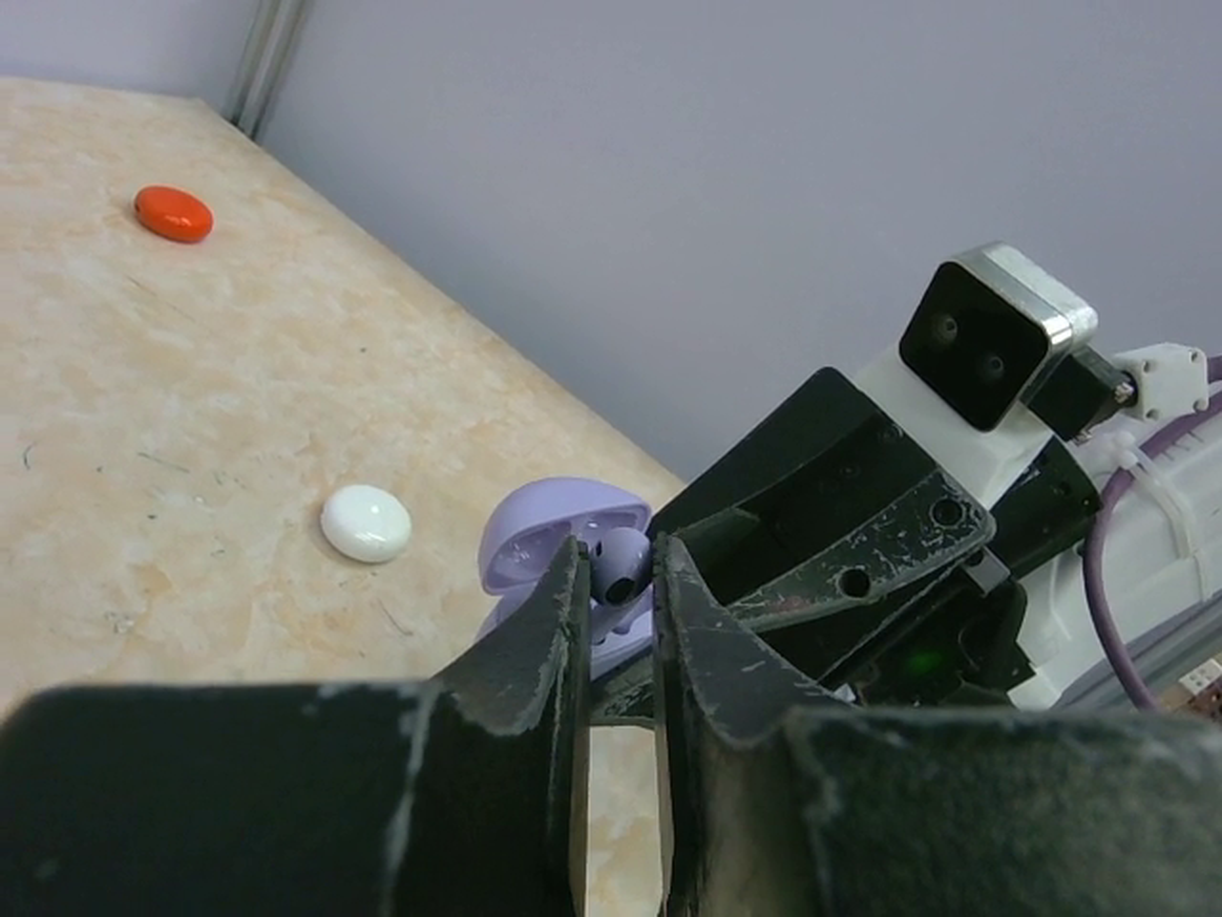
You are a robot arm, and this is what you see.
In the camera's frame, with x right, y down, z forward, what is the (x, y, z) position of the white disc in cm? (-13.7, 3.5, 40.4)
